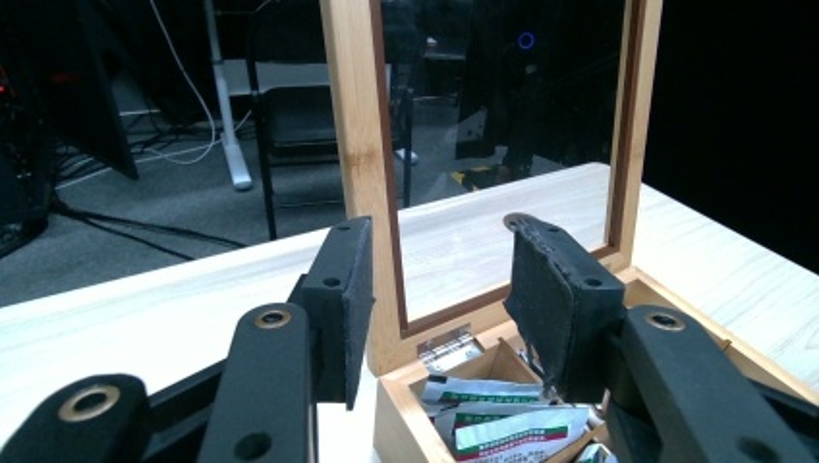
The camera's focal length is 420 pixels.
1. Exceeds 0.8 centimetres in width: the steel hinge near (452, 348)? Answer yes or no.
Yes
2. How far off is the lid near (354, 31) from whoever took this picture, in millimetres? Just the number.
176
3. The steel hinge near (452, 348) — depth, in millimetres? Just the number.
251
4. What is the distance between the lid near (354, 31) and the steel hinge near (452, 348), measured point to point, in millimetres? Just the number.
178
